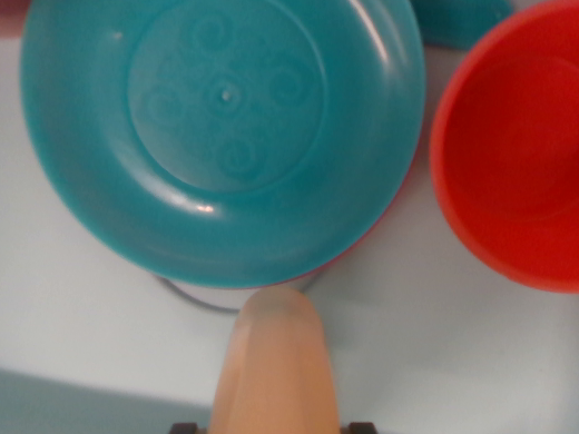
Question: The spot at pixel x=462, y=433 is how far from the white sink seen at x=15, y=276?
Answer: Somewhere around 18.5 cm.

Question: how far away is the spot at pixel x=460, y=255 from the spot at pixel x=190, y=230
Answer: I'd say 10.1 cm.

Question: I need the actual distance from the spot at pixel x=115, y=355 to the spot at pixel x=274, y=220, not the on-screen one.
Answer: Approximately 9.6 cm.

Question: Camera distance of the spot at pixel x=408, y=398?
Answer: It's roughly 26.7 cm from the lens.

Question: Answer this for the image: the white sink seen at x=15, y=276 closer to the camera than the spot at pixel x=190, y=230?
Answer: nope

Question: Can you tell how far the spot at pixel x=503, y=331 is from the camera?
Answer: Looks like 26.1 cm.

